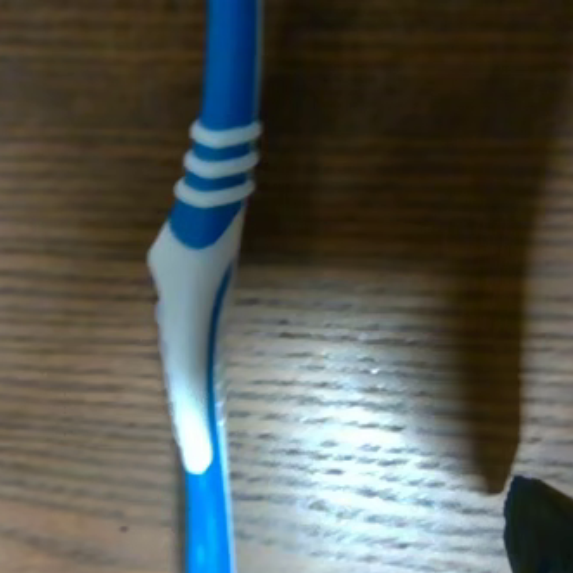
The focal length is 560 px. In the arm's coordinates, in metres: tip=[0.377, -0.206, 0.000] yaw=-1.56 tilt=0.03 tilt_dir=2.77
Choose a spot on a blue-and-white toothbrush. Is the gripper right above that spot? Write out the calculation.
Blue-and-white toothbrush: at (191, 257)
Going straight down, the gripper lands at: (206, 511)
Gap right in the picture ≈ -0.002 m
Gap up in the picture ≈ 0.047 m
Picture right, in the arm's axes = (cos(yaw), sin(yaw)) = (cos(-1.56), sin(-1.56)) = (0.011, -1.000)
Picture up, in the arm's axes = (-sin(yaw), cos(yaw)) = (1.000, 0.011)
Move = gap right * picture right + gap up * picture up = -0.002 * (0.011, -1.000) + 0.047 * (1.000, 0.011) = (0.047, 0.003) m
Target = tip + move = (0.377, -0.206) + (0.047, 0.003) = (0.424, -0.203) m
Distance to move = sqrt(0.047^2 + 0.003^2) = 0.047 m
Lined up (within 0.02 m)? 0.047 >= 0.02, so no
